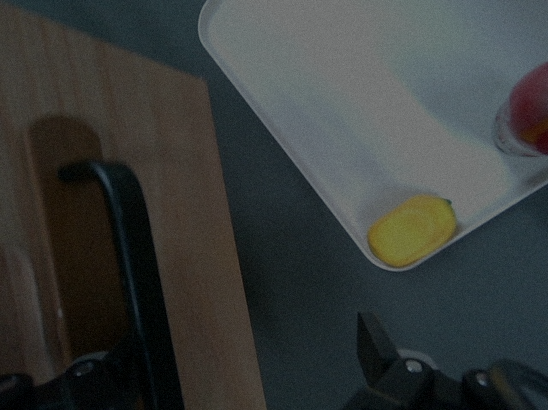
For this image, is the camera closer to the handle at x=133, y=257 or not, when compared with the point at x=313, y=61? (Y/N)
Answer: Y
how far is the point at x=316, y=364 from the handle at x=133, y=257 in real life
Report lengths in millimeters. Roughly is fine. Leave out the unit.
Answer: 349
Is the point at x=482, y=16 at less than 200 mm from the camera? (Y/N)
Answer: N
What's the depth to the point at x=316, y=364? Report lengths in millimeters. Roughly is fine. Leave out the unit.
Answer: 395
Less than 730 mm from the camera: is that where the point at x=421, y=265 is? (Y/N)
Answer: Y
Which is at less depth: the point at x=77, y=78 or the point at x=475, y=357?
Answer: point at x=77, y=78
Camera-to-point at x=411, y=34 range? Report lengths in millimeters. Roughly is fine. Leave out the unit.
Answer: 303
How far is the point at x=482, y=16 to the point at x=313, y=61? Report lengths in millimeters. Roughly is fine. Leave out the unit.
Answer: 153
